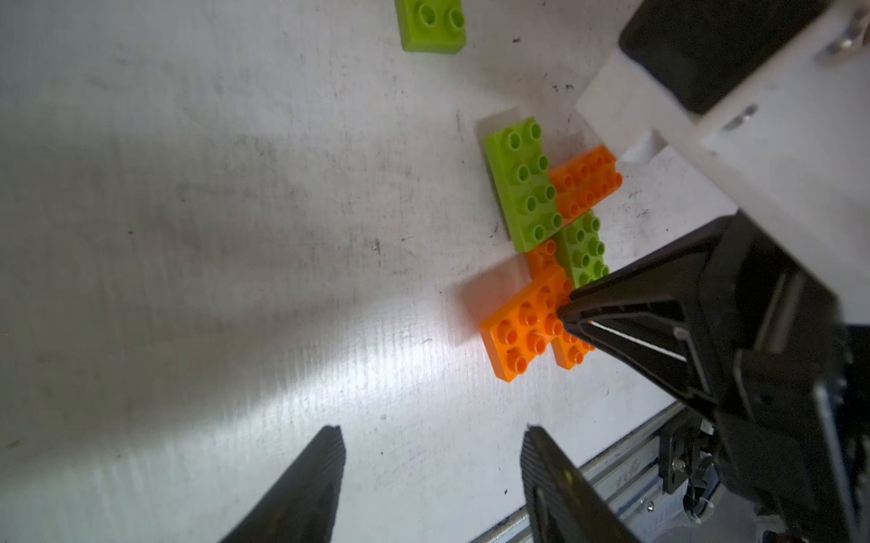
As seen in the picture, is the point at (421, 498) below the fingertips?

Yes.

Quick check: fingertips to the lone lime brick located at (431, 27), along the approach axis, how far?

That'd be 4.1 inches.

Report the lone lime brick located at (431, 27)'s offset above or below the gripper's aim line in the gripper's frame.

Go 4.6 inches up.

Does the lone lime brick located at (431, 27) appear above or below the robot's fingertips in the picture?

In the picture, the lone lime brick located at (431, 27) is above the robot's fingertips.

